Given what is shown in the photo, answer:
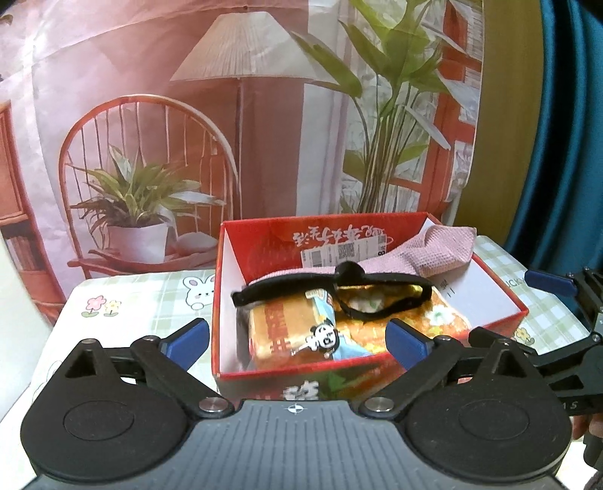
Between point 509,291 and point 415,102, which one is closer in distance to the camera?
point 509,291

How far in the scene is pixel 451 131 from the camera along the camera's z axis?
0.48m

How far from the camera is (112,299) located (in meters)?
0.39

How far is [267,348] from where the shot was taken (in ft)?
0.72

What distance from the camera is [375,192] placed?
0.57m

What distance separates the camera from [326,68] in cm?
39.4

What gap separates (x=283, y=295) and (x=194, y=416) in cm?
21.2

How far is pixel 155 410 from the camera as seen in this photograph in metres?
0.05

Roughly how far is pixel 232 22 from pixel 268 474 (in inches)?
19.63

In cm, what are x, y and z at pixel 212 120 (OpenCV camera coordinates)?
(-13.6, -21.8, 41.0)

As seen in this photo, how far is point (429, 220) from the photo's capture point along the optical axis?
0.38m

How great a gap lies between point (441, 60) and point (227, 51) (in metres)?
0.39

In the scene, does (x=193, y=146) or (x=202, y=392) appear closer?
(x=202, y=392)

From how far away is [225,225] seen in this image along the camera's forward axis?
1.127ft

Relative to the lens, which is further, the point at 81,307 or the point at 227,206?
the point at 227,206

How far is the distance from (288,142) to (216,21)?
0.25 metres

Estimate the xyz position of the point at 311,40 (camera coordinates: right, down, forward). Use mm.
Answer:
(25, -343, 360)
